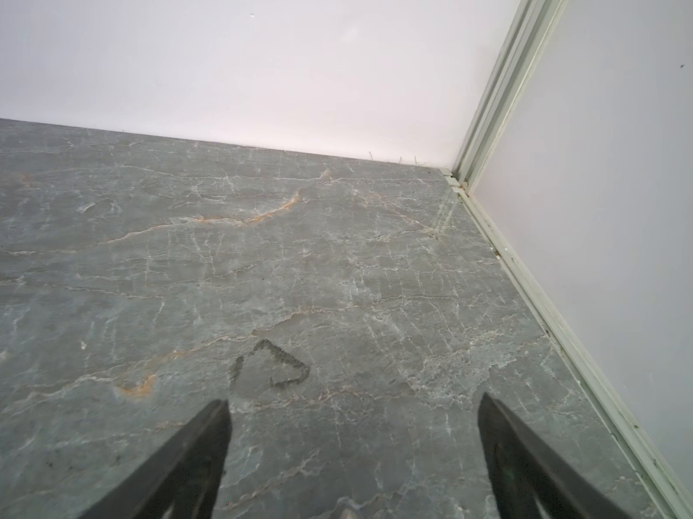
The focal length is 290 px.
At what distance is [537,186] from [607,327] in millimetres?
164

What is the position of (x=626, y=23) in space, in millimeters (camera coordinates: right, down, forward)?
(263, -208, 259)

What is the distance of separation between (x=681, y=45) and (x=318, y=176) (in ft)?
1.13

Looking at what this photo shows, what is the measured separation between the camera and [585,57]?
296 millimetres

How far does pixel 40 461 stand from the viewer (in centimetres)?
14.9

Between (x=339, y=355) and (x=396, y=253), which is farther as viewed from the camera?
(x=396, y=253)

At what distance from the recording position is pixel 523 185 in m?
0.36

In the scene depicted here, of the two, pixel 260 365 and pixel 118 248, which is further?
pixel 118 248

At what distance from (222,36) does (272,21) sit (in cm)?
6.1

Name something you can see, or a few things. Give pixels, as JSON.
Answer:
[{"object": "side wall rail", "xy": [561, 326]}]

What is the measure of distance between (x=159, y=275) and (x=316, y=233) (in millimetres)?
136

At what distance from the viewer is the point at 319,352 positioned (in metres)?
0.21

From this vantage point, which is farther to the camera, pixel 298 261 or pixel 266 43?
pixel 266 43

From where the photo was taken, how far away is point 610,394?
23.1 cm

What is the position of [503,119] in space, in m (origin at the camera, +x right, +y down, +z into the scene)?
(0.224, -0.187, 0.402)

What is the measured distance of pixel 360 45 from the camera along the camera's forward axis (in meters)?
0.36

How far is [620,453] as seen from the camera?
0.19 metres

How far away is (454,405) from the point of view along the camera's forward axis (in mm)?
198
